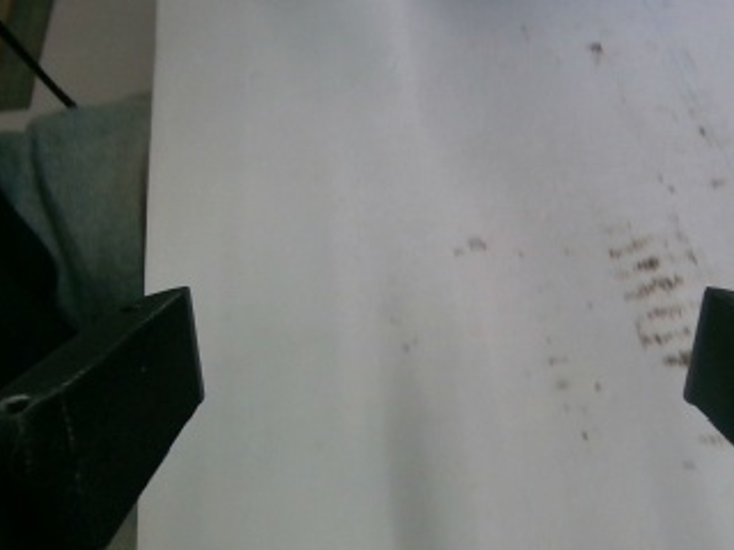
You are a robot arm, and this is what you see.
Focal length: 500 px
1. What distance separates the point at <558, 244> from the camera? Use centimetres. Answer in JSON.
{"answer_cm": 23.4}
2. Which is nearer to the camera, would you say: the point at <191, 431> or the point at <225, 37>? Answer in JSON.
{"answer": "point at <191, 431>"}
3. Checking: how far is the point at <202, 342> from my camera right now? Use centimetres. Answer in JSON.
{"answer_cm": 23.4}
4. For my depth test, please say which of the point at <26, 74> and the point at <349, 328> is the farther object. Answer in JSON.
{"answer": "point at <26, 74>"}
